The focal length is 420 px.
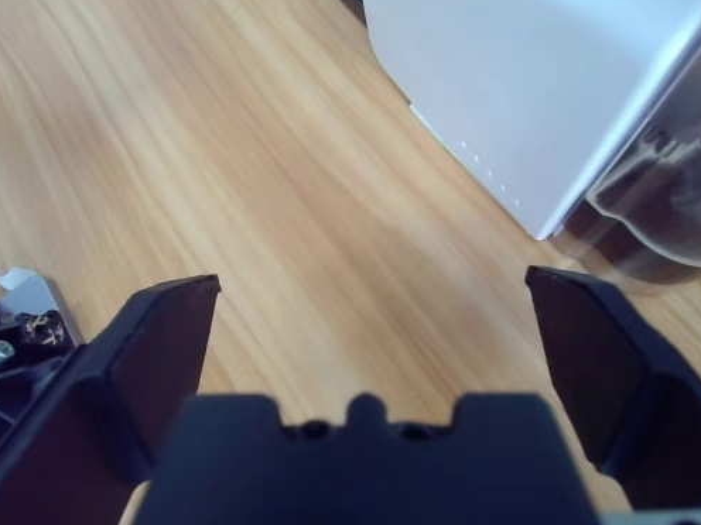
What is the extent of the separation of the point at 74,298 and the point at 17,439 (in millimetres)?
281

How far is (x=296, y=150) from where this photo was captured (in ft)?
0.99

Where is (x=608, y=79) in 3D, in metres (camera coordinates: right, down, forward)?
(0.080, -0.057, 0.132)

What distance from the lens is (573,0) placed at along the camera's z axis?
5.02 inches

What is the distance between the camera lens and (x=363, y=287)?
0.26 m

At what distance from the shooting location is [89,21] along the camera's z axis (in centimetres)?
37.8

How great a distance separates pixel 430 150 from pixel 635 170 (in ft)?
0.47

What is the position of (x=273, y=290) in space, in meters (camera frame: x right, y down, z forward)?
(-0.050, 0.018, 0.275)

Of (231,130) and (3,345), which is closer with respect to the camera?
(3,345)

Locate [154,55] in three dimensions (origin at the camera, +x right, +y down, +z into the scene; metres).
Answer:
(-0.156, -0.164, 0.353)

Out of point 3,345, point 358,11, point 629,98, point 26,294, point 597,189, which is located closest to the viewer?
point 629,98

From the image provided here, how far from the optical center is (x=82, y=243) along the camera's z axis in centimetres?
31.3

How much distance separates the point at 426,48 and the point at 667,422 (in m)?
0.21

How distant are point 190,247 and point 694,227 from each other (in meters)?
0.28

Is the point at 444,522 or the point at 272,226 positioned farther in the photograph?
the point at 272,226

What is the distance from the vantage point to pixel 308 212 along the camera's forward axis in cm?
28.6

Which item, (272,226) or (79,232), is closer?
(272,226)

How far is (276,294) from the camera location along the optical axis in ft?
0.90

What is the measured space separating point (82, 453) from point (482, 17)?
189 millimetres

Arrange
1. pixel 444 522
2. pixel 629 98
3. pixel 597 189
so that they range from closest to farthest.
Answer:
1. pixel 444 522
2. pixel 629 98
3. pixel 597 189

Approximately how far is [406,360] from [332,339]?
0.155 feet

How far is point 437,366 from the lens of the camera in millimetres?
241

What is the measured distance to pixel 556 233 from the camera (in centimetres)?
24.2
